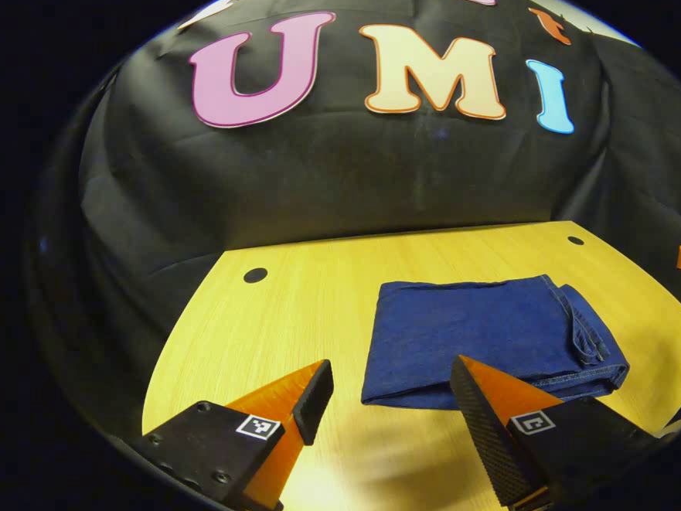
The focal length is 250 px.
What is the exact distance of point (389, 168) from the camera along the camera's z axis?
0.474m

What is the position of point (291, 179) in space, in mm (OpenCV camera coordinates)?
(-107, -179, 494)

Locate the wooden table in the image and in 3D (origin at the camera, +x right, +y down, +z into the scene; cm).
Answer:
[295,305], at (-7.9, 9.6, 41.3)

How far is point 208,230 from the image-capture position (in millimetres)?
569

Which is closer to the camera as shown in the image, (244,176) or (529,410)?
(529,410)

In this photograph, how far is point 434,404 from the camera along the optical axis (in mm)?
204

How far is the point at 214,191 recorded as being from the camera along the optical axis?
503 millimetres

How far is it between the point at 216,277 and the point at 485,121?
0.720m

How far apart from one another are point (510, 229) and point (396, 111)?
0.437 m

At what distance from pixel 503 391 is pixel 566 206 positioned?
0.749 metres

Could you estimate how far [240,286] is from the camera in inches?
19.30

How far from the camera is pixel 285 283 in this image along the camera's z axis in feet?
1.572

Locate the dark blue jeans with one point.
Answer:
(489, 338)

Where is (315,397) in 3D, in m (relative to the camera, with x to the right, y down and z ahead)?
(-0.016, 0.079, 0.104)

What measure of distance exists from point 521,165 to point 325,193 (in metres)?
0.471

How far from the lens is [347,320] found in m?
0.364

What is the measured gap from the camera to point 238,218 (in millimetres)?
553

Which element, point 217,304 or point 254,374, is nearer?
point 254,374

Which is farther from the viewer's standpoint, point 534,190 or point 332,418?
point 534,190
